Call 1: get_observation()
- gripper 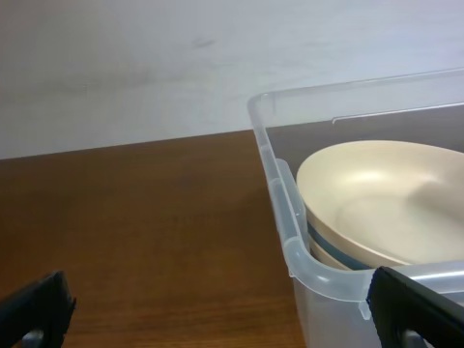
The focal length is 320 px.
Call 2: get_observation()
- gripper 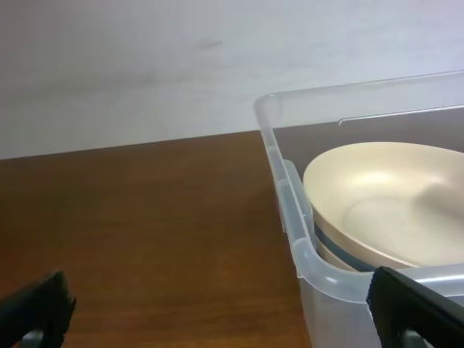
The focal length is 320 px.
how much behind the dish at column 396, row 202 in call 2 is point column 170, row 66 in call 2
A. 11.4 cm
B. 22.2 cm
B
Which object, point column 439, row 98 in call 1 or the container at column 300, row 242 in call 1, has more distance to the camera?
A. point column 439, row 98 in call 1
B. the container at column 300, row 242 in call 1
A
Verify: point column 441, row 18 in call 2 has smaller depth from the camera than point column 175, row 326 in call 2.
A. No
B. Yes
A
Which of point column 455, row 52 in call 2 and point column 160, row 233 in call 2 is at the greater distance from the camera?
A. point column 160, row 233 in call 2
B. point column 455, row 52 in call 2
B
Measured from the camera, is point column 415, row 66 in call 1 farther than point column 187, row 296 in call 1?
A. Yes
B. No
A
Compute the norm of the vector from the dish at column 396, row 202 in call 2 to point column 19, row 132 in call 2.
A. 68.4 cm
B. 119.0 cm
A
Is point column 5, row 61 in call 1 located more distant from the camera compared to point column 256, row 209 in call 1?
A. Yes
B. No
A
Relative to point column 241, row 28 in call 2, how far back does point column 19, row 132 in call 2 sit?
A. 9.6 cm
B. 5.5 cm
A
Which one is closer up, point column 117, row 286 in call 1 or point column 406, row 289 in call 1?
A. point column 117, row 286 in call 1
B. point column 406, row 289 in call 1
B
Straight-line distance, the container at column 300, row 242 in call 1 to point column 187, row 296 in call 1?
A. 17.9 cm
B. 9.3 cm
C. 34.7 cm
A
